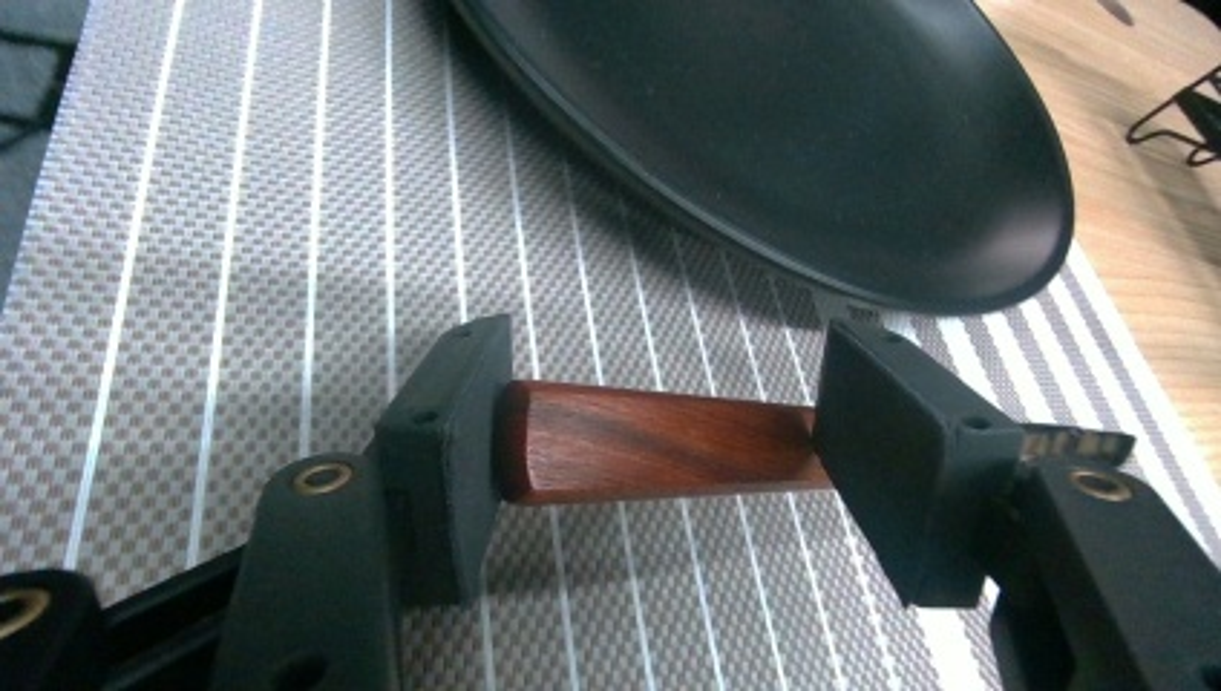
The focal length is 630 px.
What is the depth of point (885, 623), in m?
0.12
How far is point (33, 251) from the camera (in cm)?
8.9
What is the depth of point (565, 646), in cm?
9.5
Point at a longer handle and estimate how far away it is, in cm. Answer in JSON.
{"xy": [594, 444], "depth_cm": 8.5}
